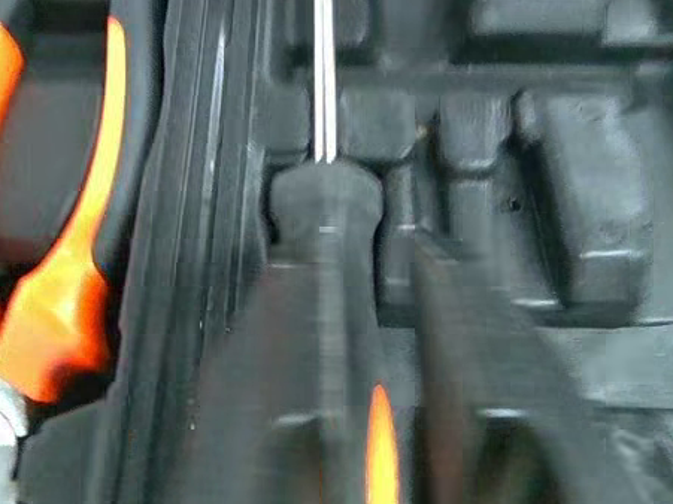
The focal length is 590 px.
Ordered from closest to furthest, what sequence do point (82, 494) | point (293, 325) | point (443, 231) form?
1. point (293, 325)
2. point (82, 494)
3. point (443, 231)

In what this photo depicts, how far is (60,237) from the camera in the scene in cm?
11.9

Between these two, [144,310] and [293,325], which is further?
[144,310]

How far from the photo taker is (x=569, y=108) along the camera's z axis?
0.130 meters

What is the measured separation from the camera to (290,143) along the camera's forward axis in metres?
0.127

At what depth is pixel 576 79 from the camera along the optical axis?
150 mm

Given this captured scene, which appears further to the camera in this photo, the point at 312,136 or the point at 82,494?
the point at 312,136

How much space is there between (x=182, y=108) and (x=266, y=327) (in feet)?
0.232

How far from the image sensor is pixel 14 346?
4.20 inches

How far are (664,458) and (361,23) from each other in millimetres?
115

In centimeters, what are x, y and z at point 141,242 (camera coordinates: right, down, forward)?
(-3.8, -0.2, 11.3)

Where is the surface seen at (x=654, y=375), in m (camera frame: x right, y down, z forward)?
(0.066, 0.025, 0.124)

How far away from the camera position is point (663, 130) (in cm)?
14.5

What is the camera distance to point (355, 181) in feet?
0.387

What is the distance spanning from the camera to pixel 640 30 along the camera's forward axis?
0.149m

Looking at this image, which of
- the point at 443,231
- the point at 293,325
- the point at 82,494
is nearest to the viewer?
the point at 293,325

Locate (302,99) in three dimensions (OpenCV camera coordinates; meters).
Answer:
(-0.008, -0.035, 0.131)

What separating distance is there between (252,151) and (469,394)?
7.9 cm

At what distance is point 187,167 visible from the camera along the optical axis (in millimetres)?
119

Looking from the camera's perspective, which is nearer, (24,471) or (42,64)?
(24,471)

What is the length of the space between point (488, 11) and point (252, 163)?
0.072 metres

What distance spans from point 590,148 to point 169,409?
0.100 meters

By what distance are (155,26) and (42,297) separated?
6.9 centimetres
